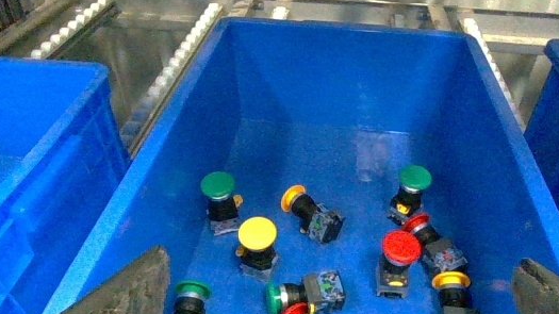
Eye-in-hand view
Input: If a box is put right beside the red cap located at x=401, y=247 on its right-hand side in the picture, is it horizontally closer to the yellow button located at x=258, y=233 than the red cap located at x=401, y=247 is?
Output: No
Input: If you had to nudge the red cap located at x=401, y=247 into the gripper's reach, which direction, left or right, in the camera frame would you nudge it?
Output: Left
